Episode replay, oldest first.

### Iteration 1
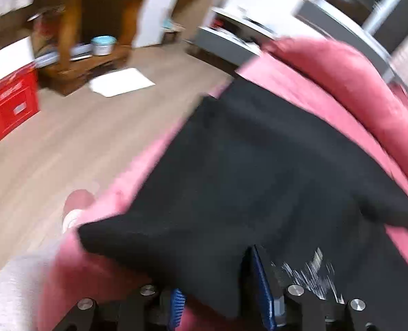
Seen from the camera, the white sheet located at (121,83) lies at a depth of 106.0 cm.

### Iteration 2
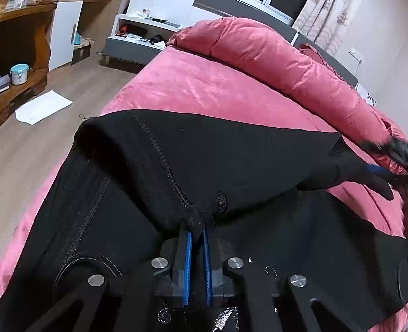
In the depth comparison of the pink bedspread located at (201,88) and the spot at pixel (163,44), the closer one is the pink bedspread located at (201,88).
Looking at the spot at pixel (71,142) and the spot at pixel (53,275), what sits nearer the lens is the spot at pixel (53,275).

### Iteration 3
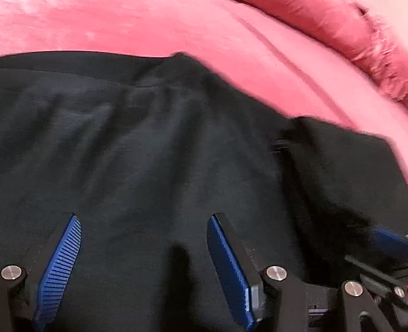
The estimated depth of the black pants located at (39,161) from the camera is 14.0 cm.
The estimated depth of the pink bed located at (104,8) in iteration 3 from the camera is 31.5 cm.

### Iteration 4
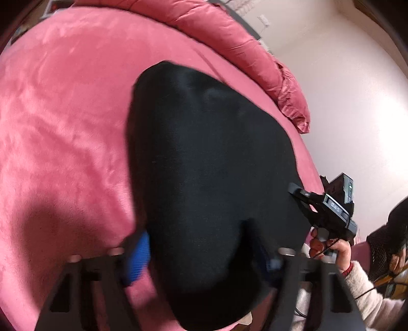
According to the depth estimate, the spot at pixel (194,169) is 11.3 cm from the camera.
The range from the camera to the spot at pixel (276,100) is 80.6 cm.
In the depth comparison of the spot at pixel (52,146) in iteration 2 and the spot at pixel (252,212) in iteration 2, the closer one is the spot at pixel (252,212) in iteration 2.
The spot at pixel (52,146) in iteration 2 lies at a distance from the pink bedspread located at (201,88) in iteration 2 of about 71.7 cm.
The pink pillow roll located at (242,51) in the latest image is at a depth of 51.2 cm.
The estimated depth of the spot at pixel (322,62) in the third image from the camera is 63.8 cm.
